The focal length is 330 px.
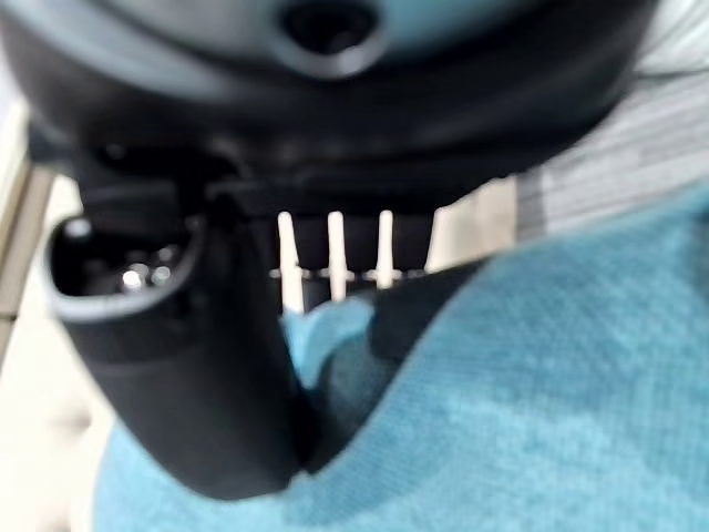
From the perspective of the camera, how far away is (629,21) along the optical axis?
1.68 inches

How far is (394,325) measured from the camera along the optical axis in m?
0.095

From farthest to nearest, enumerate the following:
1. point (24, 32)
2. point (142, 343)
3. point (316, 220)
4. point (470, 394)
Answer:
1. point (316, 220)
2. point (470, 394)
3. point (142, 343)
4. point (24, 32)

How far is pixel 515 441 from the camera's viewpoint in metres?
0.074

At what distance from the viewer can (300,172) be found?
60 millimetres

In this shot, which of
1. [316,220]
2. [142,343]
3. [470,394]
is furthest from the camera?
[316,220]

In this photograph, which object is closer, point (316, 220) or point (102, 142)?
point (102, 142)

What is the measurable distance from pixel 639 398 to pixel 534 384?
19mm

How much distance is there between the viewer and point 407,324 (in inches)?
3.65

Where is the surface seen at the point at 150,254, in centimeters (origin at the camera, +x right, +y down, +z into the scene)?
(-3.8, -0.4, 6.3)

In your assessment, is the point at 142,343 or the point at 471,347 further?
the point at 471,347

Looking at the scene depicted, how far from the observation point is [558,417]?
7.2 centimetres

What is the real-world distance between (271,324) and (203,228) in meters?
0.026

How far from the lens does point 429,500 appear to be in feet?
0.268

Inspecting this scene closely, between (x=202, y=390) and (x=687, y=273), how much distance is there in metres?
0.103

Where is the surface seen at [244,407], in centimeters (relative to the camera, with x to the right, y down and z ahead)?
(-2.5, 3.0, 7.5)

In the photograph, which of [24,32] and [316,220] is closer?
[24,32]

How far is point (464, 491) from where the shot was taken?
7.9cm

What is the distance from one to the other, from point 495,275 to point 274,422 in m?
0.069

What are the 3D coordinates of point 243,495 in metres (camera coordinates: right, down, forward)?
(-0.030, 0.060, 0.090)

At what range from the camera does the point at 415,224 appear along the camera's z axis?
0.409 ft

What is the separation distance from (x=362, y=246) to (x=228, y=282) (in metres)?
0.078

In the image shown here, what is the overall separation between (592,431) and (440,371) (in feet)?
0.107
